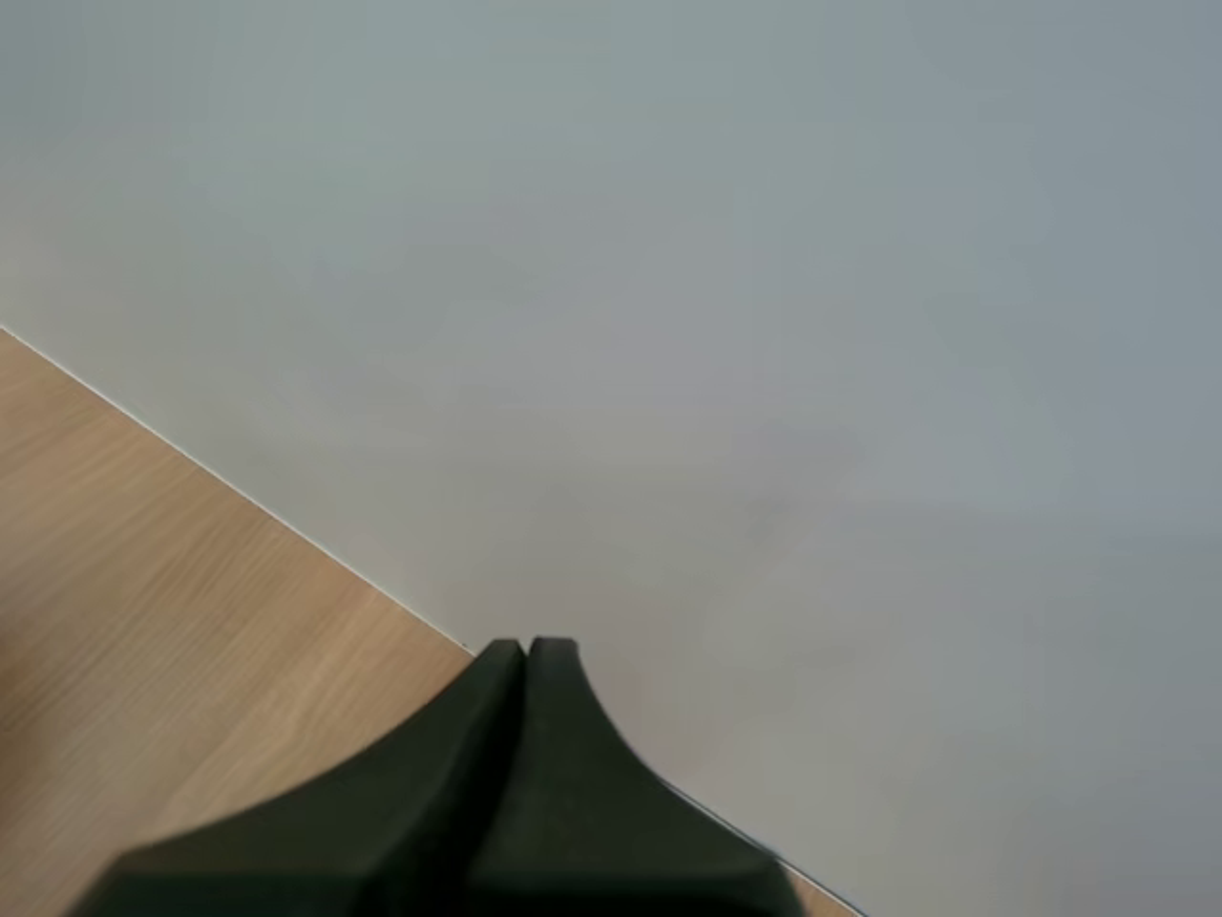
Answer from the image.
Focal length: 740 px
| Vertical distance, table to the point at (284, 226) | 236 millimetres |
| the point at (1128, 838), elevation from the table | 194 millimetres |
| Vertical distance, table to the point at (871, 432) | 285 millimetres |
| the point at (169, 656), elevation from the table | 0 millimetres |
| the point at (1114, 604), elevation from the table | 278 millimetres |
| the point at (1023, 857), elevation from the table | 145 millimetres |
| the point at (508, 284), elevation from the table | 265 millimetres |
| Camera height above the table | 405 millimetres |
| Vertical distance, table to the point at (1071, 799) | 195 millimetres |
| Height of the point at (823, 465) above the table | 267 millimetres |
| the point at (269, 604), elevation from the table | 0 millimetres |
